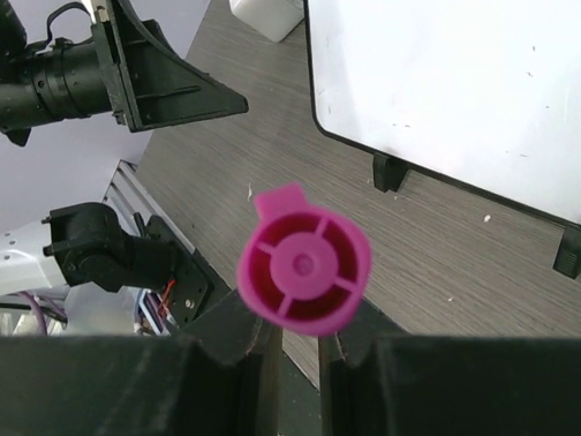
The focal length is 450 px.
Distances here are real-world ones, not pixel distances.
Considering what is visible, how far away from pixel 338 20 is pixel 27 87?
0.809 feet

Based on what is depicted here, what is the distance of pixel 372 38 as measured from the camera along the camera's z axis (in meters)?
0.320

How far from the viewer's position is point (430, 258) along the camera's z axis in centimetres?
33.1

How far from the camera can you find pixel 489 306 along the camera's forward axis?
0.292 metres

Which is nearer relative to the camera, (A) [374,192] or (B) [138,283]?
(A) [374,192]

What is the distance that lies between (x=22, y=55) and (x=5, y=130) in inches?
2.72

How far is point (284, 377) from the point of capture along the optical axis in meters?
0.411

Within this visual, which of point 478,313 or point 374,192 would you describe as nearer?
point 478,313

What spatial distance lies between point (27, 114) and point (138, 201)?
35.5cm

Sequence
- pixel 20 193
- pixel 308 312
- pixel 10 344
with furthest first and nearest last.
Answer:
pixel 20 193 > pixel 308 312 > pixel 10 344

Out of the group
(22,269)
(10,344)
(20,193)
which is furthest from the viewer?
(20,193)

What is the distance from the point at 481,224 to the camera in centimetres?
30.8

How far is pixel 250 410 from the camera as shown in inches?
2.21

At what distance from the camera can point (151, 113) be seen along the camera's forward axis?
336mm

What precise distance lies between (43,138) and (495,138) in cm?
71.0

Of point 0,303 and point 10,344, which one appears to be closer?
point 10,344

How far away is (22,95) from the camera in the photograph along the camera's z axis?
35.5 centimetres

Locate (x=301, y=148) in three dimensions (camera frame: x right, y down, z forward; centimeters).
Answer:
(1.2, -7.2, 46.5)

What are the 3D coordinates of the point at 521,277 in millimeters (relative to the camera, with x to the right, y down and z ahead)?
(147, 38, 281)

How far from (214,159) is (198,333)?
0.520m

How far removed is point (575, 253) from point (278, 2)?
1.293 ft

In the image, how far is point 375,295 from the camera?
359 mm

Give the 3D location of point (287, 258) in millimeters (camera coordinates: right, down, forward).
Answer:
(0, 6, 67)
